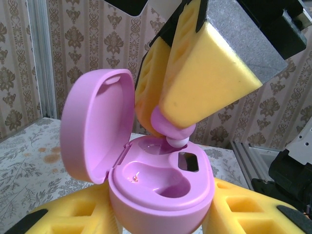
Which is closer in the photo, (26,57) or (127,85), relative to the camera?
(127,85)

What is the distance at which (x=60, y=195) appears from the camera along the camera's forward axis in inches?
15.84

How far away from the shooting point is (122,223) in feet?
0.213

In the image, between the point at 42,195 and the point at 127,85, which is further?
the point at 42,195

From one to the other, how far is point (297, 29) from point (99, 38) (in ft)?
2.112

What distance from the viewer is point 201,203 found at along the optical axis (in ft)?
0.197

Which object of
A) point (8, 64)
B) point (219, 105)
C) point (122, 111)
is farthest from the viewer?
point (8, 64)

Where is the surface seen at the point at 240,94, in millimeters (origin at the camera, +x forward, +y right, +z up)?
(74, 32, 9)

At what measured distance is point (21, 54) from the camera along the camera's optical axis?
60.8 cm

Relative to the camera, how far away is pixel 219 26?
7.0 cm

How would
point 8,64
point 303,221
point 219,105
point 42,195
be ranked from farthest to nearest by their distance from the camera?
point 8,64 → point 42,195 → point 219,105 → point 303,221

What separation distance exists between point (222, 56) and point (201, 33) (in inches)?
0.44

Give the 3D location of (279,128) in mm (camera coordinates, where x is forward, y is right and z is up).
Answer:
(681, 441, -40)

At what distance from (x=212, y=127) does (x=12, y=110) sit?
687mm

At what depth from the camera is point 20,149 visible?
523mm

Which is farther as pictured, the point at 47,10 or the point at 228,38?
the point at 47,10

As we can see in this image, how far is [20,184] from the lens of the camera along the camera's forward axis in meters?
0.416

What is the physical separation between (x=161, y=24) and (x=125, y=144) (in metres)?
0.594

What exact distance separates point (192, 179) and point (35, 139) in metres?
0.642

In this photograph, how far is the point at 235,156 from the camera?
63.0 centimetres

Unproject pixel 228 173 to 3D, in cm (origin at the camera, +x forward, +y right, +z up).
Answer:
(54.4, 20.3, -16.2)

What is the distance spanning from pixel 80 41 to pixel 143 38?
22.4 centimetres

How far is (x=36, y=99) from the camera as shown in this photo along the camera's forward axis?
0.711 m
